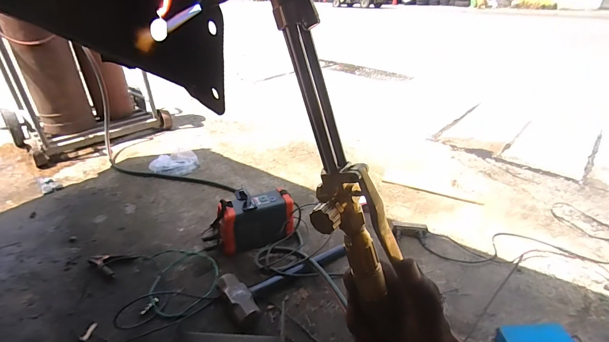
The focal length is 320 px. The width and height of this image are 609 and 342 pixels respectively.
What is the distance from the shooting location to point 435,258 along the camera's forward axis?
1.050 m

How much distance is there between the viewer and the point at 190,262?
100.9cm

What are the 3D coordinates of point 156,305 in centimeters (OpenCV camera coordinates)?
(-40.0, 36.2, 86.5)

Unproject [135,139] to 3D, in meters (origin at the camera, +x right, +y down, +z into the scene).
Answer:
(-0.940, -0.174, 1.781)

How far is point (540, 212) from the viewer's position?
1.402 m

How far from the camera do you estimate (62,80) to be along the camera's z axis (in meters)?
1.614

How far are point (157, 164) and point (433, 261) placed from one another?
1.196 meters

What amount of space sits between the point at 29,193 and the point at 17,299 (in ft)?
1.961

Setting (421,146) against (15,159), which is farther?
(421,146)

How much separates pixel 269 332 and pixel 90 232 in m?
0.754

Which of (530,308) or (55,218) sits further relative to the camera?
(55,218)

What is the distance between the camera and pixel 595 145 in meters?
2.083

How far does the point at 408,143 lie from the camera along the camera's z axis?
2.157 metres

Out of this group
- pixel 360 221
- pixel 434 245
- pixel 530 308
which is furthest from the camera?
pixel 434 245

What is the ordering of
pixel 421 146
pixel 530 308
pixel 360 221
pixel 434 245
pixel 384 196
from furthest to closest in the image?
pixel 421 146
pixel 384 196
pixel 434 245
pixel 530 308
pixel 360 221

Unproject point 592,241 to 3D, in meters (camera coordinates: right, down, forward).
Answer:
(1.080, 0.265, 1.200)

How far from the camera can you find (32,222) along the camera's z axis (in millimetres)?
1144

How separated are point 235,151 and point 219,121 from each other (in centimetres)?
51.0

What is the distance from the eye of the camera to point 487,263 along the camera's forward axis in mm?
1055

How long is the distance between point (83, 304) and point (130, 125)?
3.748 feet

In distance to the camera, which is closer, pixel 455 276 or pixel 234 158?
pixel 455 276

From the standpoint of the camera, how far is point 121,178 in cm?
147.6

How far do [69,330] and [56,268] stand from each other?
0.870 feet
